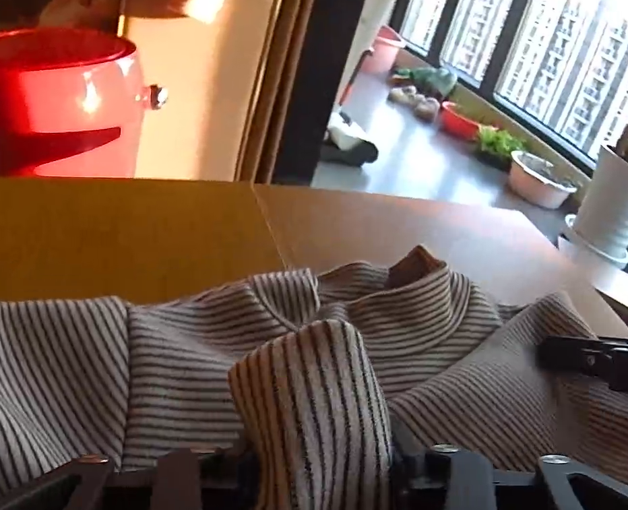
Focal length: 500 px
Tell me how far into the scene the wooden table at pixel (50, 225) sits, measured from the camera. Around 26.5 centimeters
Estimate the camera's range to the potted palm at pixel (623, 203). Around 155.7 centimeters
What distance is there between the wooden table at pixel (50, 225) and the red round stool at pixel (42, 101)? Around 23.1 centimeters
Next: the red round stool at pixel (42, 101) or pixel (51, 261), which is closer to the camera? Pixel (51, 261)
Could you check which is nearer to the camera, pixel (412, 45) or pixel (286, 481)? Pixel (286, 481)
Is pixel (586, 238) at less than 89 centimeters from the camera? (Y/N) N
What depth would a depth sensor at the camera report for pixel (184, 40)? Around 69.3 centimeters
